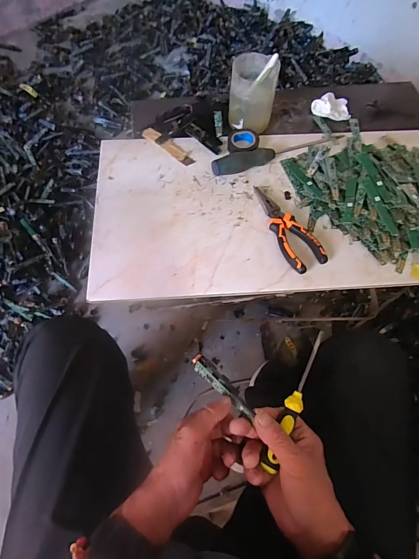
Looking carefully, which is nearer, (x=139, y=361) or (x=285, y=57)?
(x=139, y=361)

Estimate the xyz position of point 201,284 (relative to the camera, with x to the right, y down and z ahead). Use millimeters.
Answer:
(-11, 6, 465)

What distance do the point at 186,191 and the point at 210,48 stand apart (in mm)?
1016

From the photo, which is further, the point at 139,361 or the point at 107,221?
the point at 139,361

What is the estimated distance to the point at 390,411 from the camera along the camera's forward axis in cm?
40.7

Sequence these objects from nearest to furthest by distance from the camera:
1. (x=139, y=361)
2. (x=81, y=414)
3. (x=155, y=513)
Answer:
(x=155, y=513), (x=81, y=414), (x=139, y=361)

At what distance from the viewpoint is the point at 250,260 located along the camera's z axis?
0.485 metres

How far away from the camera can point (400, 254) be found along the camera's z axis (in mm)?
494

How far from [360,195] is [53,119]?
3.470 feet

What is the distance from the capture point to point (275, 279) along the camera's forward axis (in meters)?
0.474

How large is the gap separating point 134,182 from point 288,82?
0.949 m

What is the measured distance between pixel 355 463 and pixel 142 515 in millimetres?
242

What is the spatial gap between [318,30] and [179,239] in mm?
1164

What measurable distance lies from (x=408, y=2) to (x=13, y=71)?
1286 mm

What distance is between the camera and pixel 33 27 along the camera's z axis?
129.7 centimetres

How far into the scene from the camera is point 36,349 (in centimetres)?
41.5

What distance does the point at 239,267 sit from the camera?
18.89 inches

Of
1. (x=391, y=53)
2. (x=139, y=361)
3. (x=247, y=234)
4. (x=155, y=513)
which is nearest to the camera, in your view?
(x=155, y=513)

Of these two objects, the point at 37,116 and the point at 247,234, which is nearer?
the point at 247,234

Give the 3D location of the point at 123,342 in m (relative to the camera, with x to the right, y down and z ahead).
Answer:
(-0.219, 0.160, 0.869)

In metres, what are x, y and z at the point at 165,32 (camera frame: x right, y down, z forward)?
(-0.165, -0.923, 1.283)

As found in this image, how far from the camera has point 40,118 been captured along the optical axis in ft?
3.731

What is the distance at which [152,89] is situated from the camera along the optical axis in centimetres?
122.9
